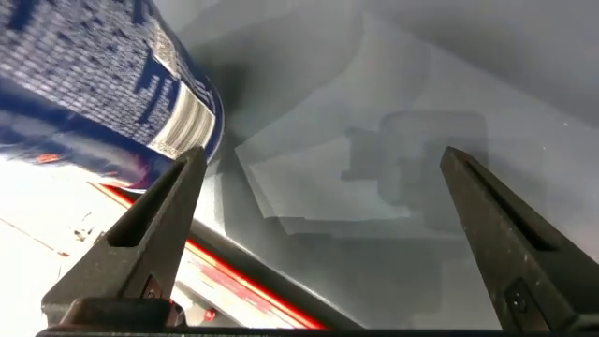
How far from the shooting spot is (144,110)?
0.343 feet

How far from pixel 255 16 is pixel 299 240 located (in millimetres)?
119

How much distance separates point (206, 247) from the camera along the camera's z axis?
0.478 ft

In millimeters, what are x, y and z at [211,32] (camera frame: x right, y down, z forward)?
(-48, -74, 163)

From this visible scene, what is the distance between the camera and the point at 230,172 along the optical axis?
14.6 centimetres

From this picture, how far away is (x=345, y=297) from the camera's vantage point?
0.133 m

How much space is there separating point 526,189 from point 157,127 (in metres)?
0.160

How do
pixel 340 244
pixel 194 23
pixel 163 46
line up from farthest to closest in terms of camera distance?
pixel 194 23 → pixel 340 244 → pixel 163 46

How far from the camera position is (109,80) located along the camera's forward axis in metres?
0.089

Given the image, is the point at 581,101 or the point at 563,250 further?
the point at 581,101

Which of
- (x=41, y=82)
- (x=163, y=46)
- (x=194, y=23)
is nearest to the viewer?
(x=41, y=82)

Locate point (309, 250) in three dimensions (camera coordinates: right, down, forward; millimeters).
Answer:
(4, 35, 137)

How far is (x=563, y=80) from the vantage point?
0.152 metres

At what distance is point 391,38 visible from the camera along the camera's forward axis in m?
0.159

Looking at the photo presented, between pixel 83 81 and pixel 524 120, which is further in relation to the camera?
pixel 524 120

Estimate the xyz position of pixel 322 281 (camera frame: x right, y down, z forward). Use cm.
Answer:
(0.9, 4.8, 13.5)

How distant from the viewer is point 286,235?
0.456 feet

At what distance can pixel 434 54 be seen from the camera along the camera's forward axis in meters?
0.157

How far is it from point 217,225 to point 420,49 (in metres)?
0.134

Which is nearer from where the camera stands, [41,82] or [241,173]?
[41,82]

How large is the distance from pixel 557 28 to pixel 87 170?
22.5 centimetres

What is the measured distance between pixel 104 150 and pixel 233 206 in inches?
2.28

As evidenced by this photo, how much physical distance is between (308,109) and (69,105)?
0.316ft
